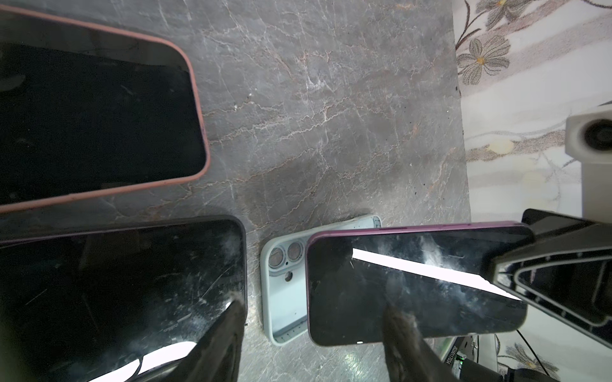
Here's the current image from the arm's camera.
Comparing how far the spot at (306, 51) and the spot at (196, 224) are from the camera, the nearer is the spot at (196, 224).
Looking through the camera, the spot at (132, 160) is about 10.7 cm away.
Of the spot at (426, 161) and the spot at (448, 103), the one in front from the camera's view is the spot at (426, 161).
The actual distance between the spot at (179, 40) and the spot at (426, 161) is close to 35.4 cm.
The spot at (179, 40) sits 13.1 cm from the camera.
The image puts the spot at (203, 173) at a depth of 12.8 cm.
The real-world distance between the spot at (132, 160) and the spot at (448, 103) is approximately 51.5 cm.
